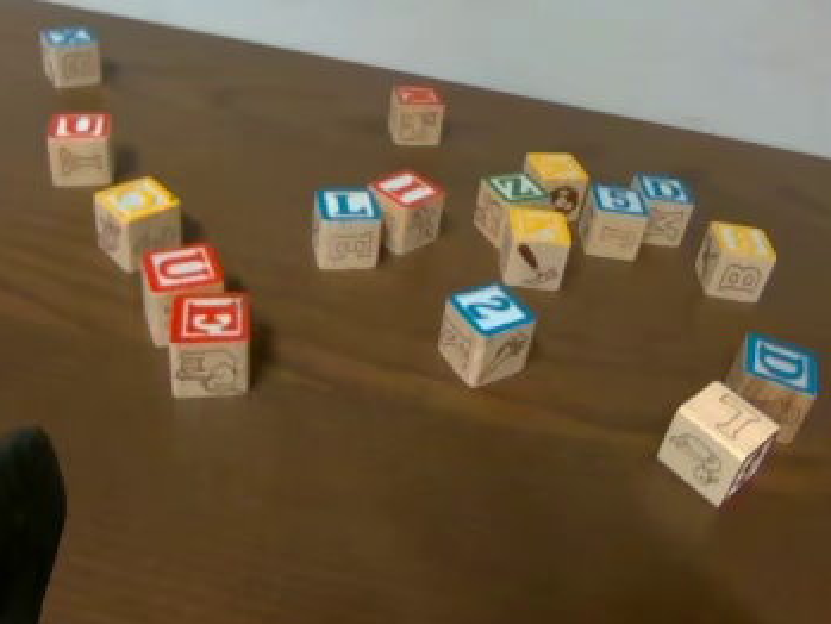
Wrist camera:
The left/right gap between the gripper fingers and the plain block at column 720, row 439 measures 10.5 centimeters to the right.
Along where the gripper points, the separation between its tips and the plain block at column 720, row 439 is 16.3 centimeters.
